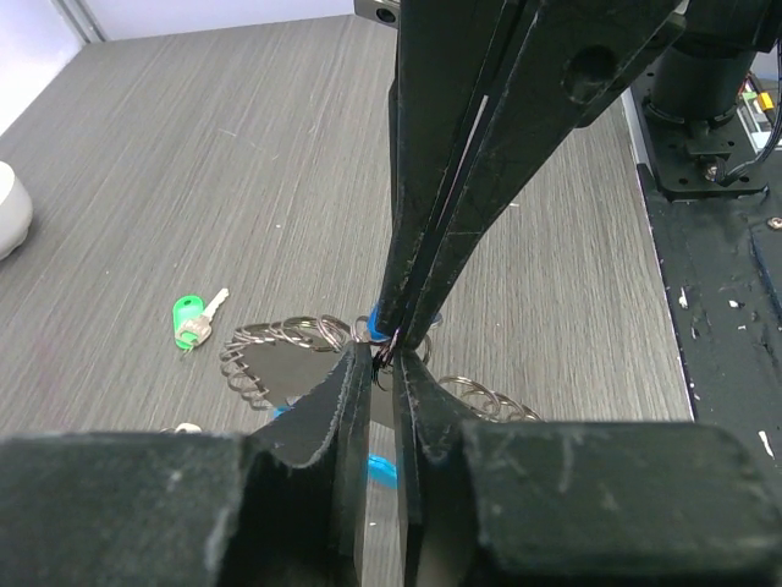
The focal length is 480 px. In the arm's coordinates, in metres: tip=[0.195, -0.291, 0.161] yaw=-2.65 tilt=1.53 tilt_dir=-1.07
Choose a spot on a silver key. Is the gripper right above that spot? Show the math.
Silver key: pixel (197, 327)
Spot straight below the gripper: (436, 487)
Error right in the picture ≈ -0.166 m
Error up in the picture ≈ 0.118 m
Picture right, in the arm's axes = (cos(yaw), sin(yaw)) = (cos(-2.65), sin(-2.65)) = (-0.882, -0.472)
Picture up, in the arm's axes = (-sin(yaw), cos(yaw)) = (0.472, -0.882)
Move = error right * picture right + error up * picture up = -0.166 * (-0.882, -0.472) + 0.118 * (0.472, -0.882) = (0.202, -0.026) m
New position = tip + move = (0.195, -0.291) + (0.202, -0.026) = (0.397, -0.317) m
Length of the move = sqrt(0.202^2 + (-0.026)^2) = 0.204 m
Lined up (within 0.02 m)? 0.204 >= 0.02, so no
